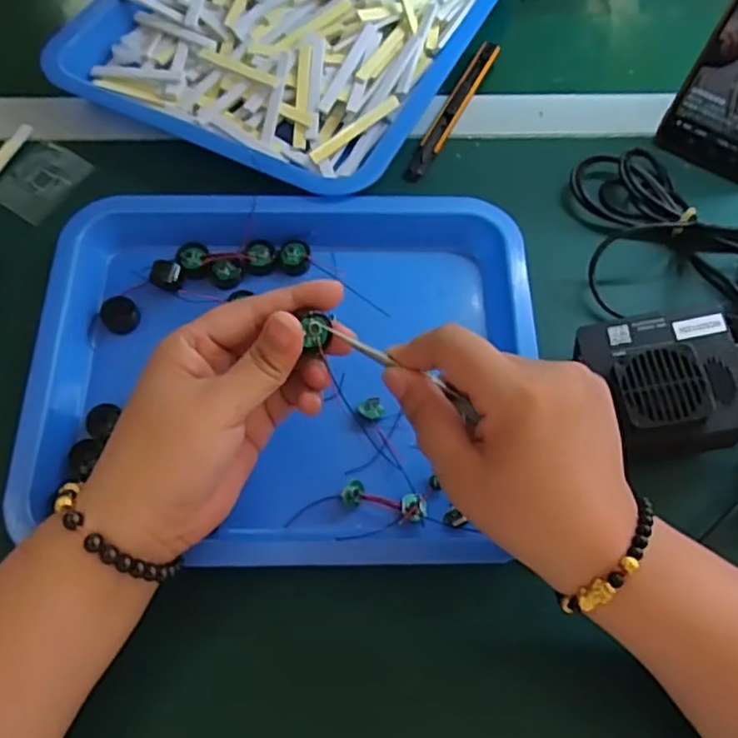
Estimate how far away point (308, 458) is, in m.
0.370
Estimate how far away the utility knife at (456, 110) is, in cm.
48.7
